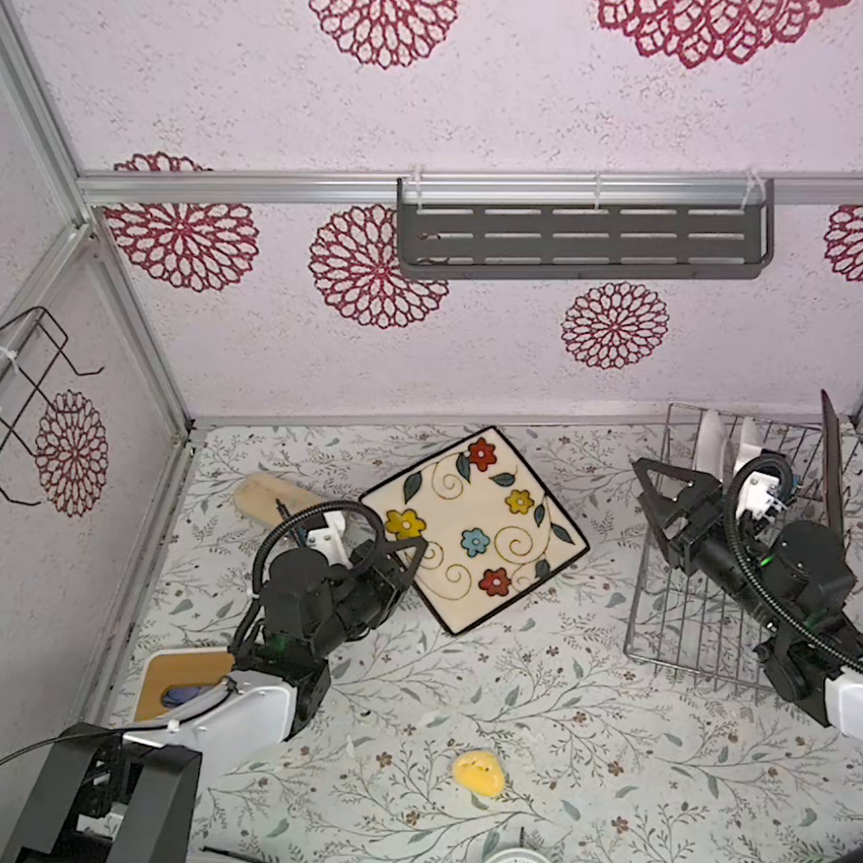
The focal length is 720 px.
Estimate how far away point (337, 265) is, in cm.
105.3
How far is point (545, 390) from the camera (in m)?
1.246
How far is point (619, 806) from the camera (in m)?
0.848
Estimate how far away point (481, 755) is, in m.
0.862
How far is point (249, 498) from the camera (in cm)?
108.3
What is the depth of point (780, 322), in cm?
114.3
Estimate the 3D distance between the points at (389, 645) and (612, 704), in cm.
30.3
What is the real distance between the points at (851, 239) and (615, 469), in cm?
47.3
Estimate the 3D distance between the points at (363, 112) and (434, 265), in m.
0.227
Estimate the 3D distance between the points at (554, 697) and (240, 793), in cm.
39.6
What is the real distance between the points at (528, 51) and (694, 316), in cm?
46.7
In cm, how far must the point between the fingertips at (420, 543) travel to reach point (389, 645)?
19.1
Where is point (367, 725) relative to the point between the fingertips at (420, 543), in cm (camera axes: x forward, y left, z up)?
3.9, 7.1, -23.2
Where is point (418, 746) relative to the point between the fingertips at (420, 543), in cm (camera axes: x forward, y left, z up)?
2.4, 0.5, -25.2
